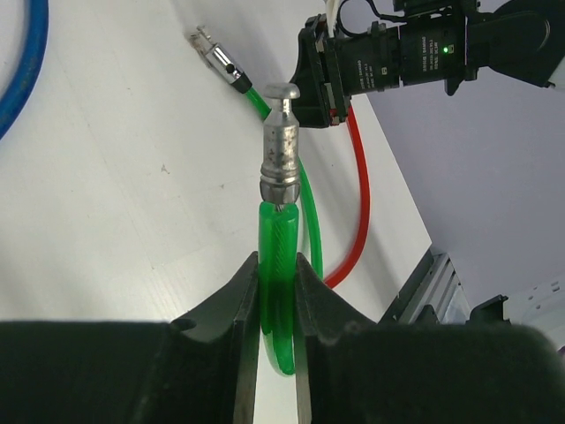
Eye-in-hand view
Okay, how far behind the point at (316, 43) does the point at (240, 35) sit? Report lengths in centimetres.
12cm
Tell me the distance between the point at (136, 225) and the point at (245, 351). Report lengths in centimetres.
21cm
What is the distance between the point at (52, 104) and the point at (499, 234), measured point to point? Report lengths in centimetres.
76cm
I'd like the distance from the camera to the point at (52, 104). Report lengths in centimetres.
24cm
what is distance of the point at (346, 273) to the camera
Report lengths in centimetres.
43cm
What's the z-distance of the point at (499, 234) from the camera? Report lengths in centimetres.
69cm
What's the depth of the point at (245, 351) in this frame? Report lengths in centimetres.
7cm
